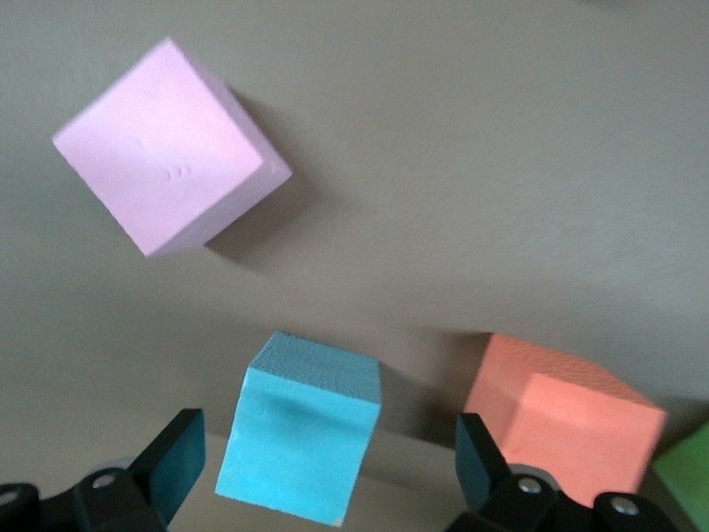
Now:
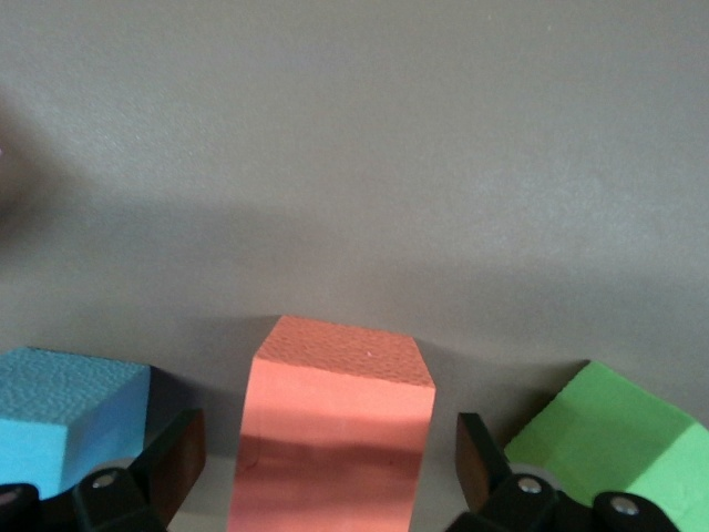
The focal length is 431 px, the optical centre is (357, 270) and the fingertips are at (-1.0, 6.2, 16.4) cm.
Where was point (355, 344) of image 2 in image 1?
[570, 365]
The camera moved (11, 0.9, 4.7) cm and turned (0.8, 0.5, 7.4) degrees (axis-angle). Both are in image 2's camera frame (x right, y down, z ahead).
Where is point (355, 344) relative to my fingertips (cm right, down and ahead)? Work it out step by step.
Match in image 1: (570, 365)
Lens distortion: small
With the camera's turn undone = (570, 365) rotated by (-0.8, -0.5, -7.4) degrees = (577, 343)
Shift in x = 577 - 355 = 222 px
Pixels from centre = 577 - 357 = 220 px
Depth = (focal length * move right - pixels from centre * move ahead) / shift = (431 * 11 - 220 * 4.7) / 222 = (4741 - 1034) / 222 = 3707 / 222 = 16.7 cm
Right of the camera = (x - centre x) * depth / focal length = (355 - 357) * 16.7 / 431 = -0.1 cm
Down from the camera = (y - centre y) * depth / focal length = (344 - 270) * 16.7 / 431 = 2.9 cm
Offset = (right, down, depth) - fingertips = (-0.1, 2.9, 16.7) - (-1.0, 6.2, 16.4) = (0.9, -3.3, 0.3) cm
Between the fingers? no
